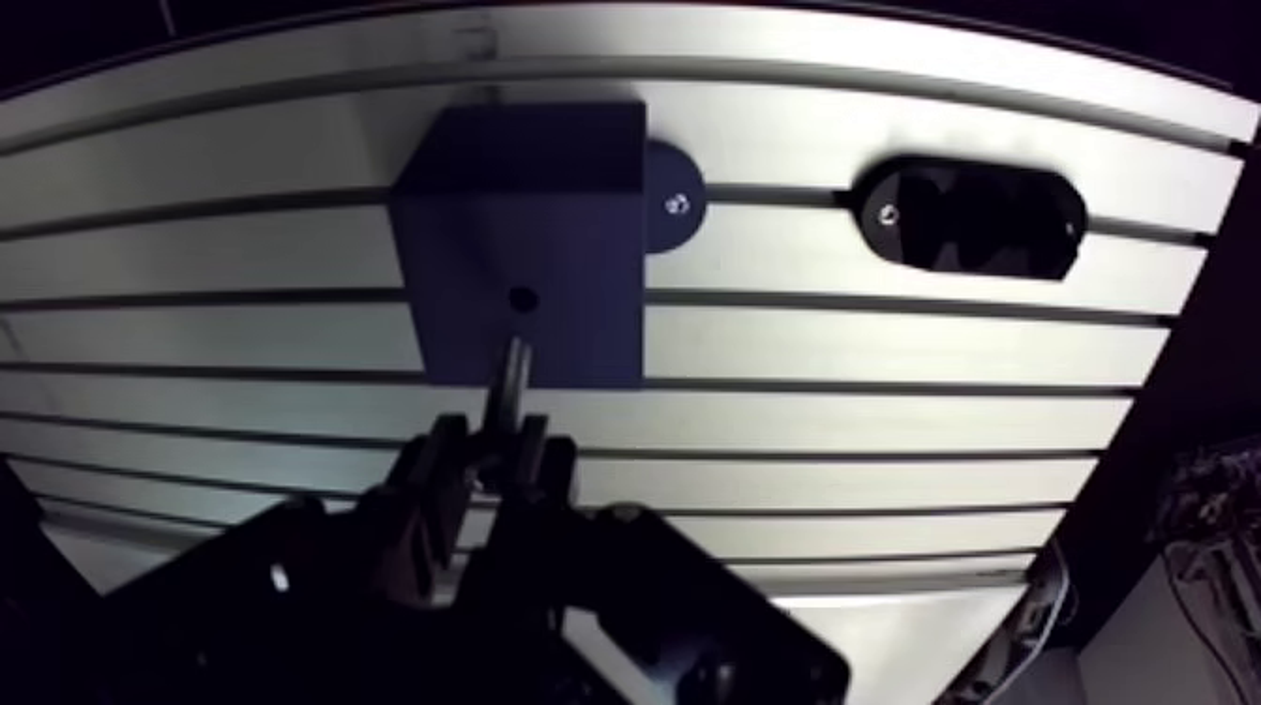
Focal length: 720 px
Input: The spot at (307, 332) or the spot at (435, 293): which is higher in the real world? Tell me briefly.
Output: Of the spot at (307, 332) and the spot at (435, 293), the spot at (435, 293) is higher.
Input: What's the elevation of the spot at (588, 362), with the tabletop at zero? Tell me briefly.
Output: Measured up from the tabletop, the spot at (588, 362) is at 7.1 cm.
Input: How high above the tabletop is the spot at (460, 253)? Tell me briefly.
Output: Measured up from the tabletop, the spot at (460, 253) is at 7.0 cm.
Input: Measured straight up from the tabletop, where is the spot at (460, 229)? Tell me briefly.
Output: Measured up from the tabletop, the spot at (460, 229) is at 7.0 cm.
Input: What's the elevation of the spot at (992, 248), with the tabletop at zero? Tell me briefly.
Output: Relative to the tabletop, the height of the spot at (992, 248) is 3.9 cm.
